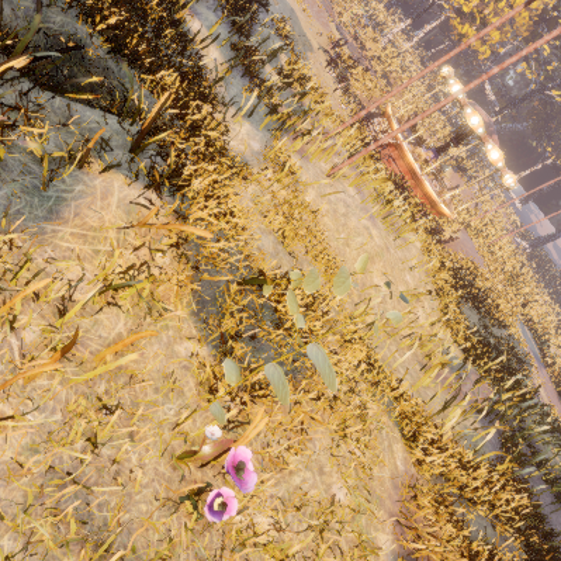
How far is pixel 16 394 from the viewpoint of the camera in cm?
386

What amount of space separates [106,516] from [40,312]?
188cm

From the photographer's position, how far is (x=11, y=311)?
4.13 metres

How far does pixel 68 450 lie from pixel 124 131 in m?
3.93

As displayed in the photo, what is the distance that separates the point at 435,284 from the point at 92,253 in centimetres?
1513

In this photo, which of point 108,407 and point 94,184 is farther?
point 94,184

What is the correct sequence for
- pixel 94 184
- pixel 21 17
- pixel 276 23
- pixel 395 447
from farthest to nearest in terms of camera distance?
1. pixel 276 23
2. pixel 395 447
3. pixel 21 17
4. pixel 94 184

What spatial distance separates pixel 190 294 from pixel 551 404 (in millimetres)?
22946

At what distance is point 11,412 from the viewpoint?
3.77 metres

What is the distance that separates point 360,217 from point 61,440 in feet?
39.6

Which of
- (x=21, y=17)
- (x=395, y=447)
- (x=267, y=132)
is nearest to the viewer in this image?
(x=21, y=17)

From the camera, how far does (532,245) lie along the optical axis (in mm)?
68735

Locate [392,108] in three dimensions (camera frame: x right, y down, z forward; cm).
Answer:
(676, -1039, 2596)

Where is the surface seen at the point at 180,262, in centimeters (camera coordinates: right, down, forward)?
(-123, -26, 558)

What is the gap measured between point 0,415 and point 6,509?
0.67 metres

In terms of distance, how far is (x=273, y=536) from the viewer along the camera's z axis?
4886mm

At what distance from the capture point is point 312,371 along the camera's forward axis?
667 cm

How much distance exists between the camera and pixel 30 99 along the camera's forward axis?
493cm

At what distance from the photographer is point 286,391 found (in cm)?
431

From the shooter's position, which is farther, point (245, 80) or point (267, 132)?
point (245, 80)

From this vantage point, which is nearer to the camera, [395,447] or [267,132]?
[395,447]

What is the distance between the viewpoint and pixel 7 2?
5.55 metres

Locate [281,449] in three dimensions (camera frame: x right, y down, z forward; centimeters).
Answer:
(2, 208, 594)
